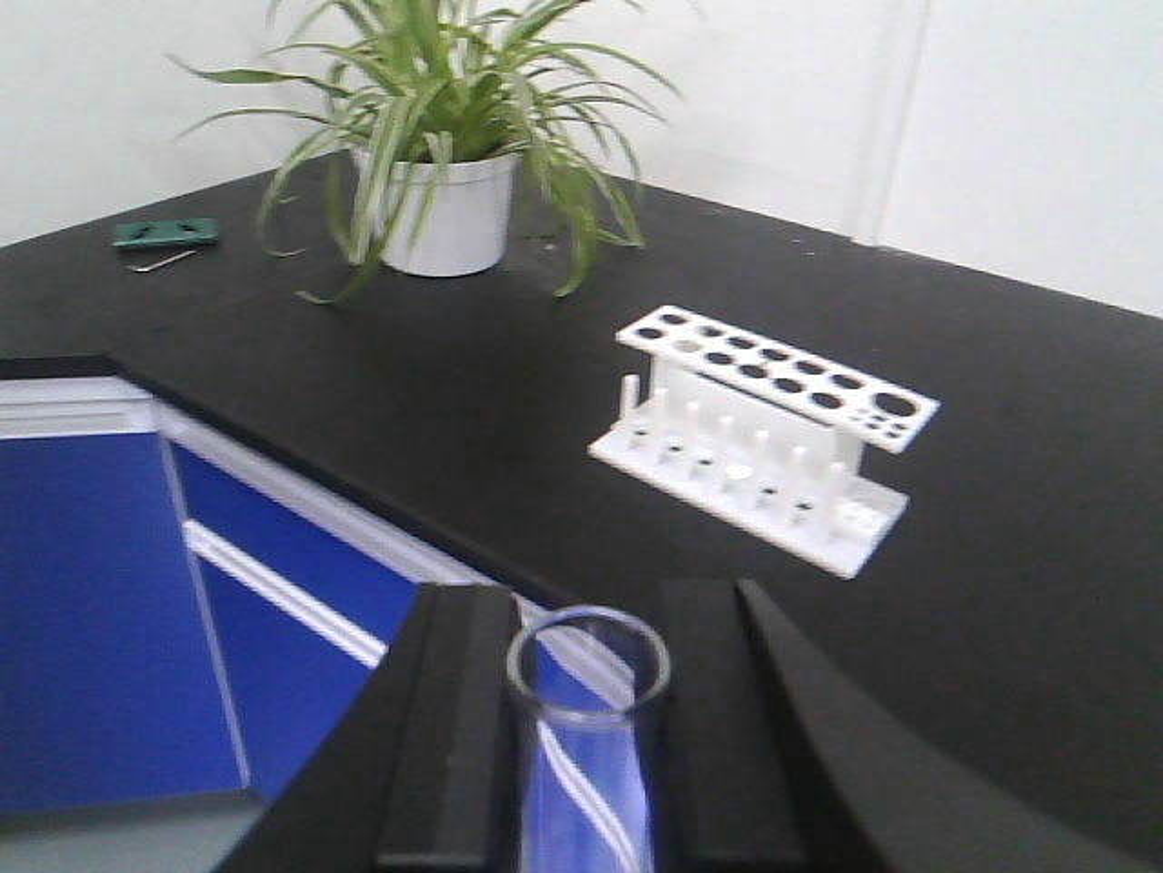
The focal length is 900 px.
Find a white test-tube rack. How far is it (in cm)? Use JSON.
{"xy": [753, 428], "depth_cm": 64.2}
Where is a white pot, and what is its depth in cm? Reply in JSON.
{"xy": [466, 222], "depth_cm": 93.2}
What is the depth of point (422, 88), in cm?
82.8
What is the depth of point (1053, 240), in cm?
100.2
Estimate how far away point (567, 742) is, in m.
0.09
